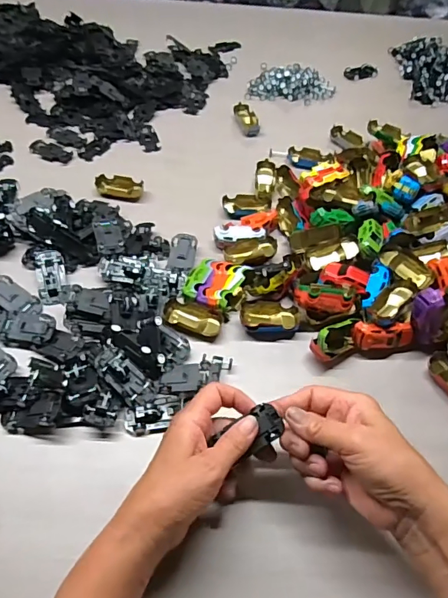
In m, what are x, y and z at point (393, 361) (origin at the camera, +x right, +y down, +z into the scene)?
(0.179, 0.066, 0.476)

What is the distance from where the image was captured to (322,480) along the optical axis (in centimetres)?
34.4

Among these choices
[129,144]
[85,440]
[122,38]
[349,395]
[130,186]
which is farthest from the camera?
[122,38]

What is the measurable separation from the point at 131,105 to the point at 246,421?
0.570 meters

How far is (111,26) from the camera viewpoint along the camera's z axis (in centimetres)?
89.5

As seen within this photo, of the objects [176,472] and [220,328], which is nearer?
[176,472]

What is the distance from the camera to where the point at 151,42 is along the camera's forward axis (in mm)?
879

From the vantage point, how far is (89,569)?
292 mm

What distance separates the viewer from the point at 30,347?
1.535 ft

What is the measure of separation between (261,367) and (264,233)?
0.172 meters

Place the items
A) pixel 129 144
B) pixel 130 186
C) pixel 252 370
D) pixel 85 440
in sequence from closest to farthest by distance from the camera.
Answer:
1. pixel 85 440
2. pixel 252 370
3. pixel 130 186
4. pixel 129 144

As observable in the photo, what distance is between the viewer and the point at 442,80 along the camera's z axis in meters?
0.811

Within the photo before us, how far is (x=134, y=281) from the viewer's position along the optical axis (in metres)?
0.508

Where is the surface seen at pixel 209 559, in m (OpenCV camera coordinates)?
(-0.012, 0.215, 0.366)

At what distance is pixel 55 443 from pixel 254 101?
24.36 inches

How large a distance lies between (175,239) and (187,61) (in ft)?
1.445

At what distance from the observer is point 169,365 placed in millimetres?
455

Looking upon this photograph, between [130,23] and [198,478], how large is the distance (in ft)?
2.956

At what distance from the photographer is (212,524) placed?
38.0 centimetres

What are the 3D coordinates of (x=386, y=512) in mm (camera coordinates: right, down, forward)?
(116, 152, 318)

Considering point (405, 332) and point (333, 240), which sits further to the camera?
point (333, 240)

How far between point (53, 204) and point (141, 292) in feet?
0.578

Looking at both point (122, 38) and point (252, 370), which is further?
point (122, 38)
